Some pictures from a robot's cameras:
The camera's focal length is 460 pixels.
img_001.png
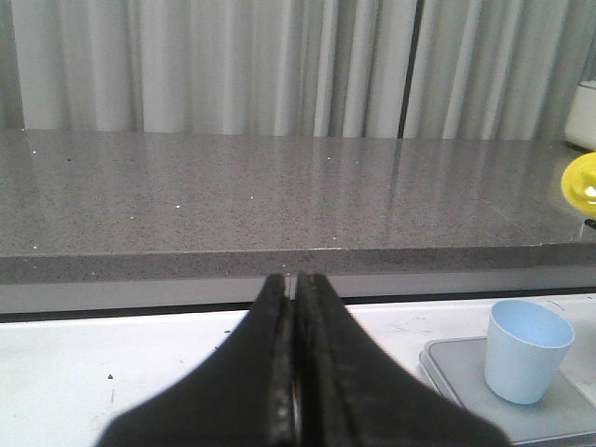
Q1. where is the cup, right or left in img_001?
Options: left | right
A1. right

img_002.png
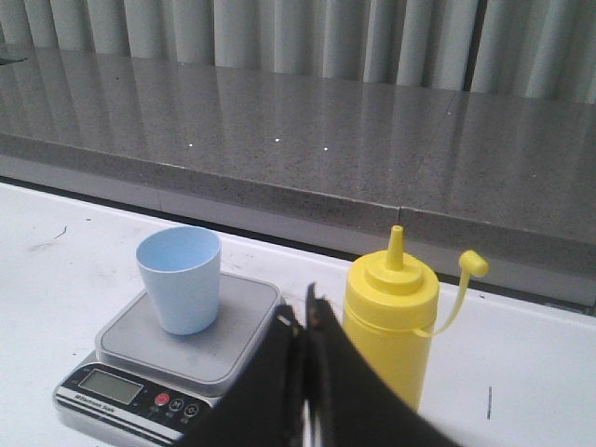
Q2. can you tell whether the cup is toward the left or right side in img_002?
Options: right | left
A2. left

